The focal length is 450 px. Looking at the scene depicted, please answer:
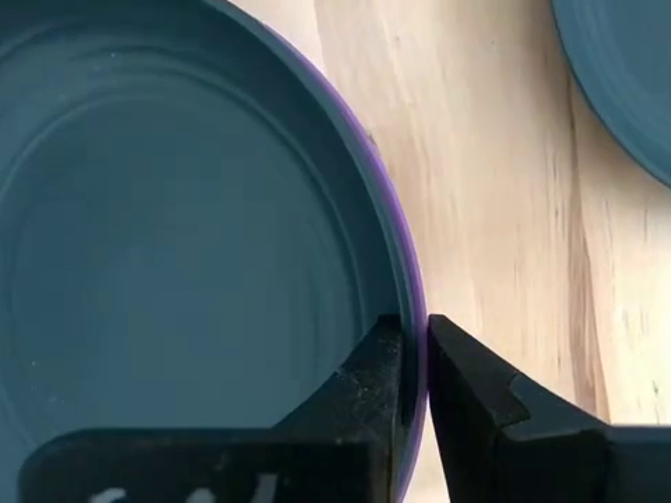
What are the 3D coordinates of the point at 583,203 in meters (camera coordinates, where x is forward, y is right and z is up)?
(0.168, 0.096, 0.019)

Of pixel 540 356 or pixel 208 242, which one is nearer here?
pixel 208 242

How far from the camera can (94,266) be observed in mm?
154

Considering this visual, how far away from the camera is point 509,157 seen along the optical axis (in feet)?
0.554

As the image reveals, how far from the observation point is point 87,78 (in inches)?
5.59

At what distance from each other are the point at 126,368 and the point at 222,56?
104 mm

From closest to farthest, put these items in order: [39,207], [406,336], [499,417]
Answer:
[499,417], [406,336], [39,207]

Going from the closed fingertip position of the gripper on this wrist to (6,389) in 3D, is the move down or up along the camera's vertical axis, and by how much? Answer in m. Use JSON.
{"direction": "down", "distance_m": 0.029}

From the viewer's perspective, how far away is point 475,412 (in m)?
0.068

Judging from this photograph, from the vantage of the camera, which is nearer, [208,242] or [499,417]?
[499,417]

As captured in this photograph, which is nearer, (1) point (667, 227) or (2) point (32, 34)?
(2) point (32, 34)

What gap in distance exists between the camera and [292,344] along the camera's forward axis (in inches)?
5.41

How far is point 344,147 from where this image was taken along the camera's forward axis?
0.128 m

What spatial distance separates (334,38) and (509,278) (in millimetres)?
114

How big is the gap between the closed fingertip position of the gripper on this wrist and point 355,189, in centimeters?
4.3

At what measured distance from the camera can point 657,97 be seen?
0.155m

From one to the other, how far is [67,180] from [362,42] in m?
0.112

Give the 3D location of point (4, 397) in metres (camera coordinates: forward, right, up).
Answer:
(0.168, -0.116, -0.052)

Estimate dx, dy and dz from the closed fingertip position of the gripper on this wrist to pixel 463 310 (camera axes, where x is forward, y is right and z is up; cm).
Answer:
(7.2, 3.2, -0.5)

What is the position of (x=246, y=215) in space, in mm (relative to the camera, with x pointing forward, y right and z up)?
(138, -26, 11)

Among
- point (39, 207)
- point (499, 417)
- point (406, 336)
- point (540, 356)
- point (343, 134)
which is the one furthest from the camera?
point (540, 356)

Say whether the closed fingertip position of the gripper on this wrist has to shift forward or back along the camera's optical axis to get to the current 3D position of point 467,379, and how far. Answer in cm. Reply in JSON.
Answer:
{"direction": "back", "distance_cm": 3.6}

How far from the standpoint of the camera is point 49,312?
0.161 m

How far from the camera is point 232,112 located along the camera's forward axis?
0.134 m

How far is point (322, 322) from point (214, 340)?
3.6 cm

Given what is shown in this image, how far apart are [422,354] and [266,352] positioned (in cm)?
5.5
